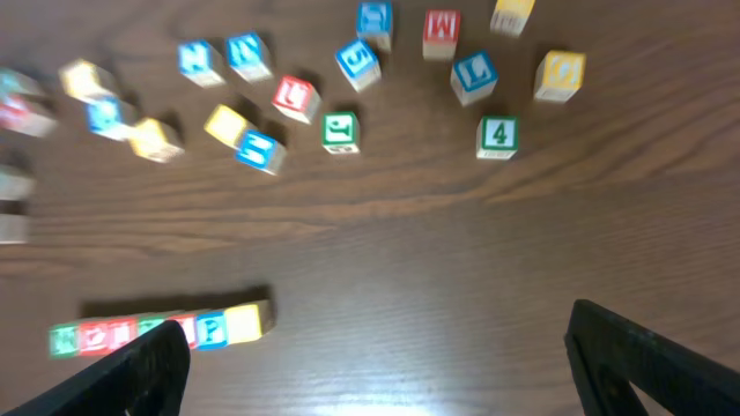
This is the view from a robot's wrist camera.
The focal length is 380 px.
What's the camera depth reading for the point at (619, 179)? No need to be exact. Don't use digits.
Thirty-three centimetres.
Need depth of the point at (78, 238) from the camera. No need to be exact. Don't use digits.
Forty centimetres.
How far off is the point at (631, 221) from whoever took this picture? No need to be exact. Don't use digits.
Thirty-two centimetres.
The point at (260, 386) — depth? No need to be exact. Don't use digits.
Thirty-six centimetres.
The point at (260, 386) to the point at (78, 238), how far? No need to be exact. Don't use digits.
Twenty-five centimetres.
